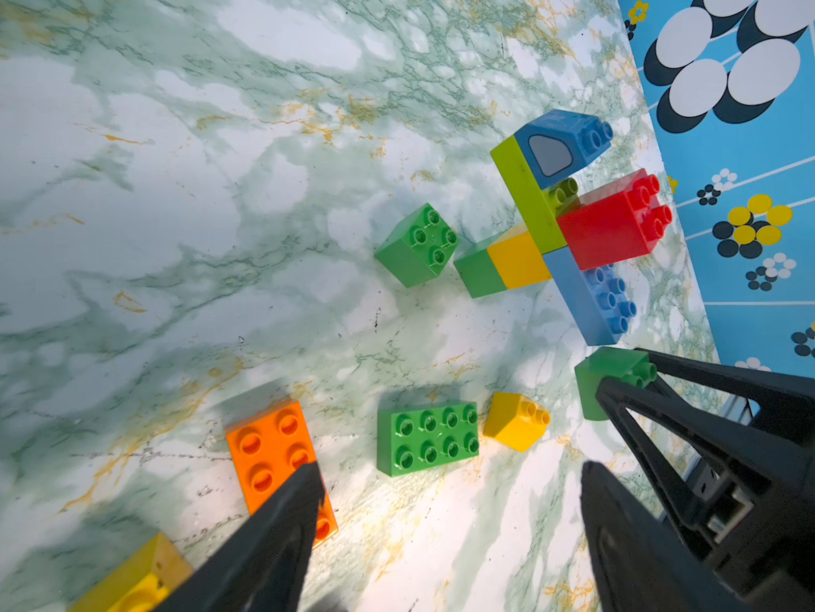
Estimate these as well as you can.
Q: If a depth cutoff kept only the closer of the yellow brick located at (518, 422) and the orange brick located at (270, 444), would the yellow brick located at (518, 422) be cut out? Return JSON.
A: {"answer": "yes"}
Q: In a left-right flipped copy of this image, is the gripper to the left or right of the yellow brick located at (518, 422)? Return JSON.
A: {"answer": "right"}
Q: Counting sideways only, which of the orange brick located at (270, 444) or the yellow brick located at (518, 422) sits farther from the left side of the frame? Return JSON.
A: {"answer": "the yellow brick"}
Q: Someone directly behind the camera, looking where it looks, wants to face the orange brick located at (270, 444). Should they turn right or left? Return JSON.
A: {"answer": "left"}
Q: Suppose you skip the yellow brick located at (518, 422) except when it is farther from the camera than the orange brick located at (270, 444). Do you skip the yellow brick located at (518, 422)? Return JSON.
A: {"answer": "no"}
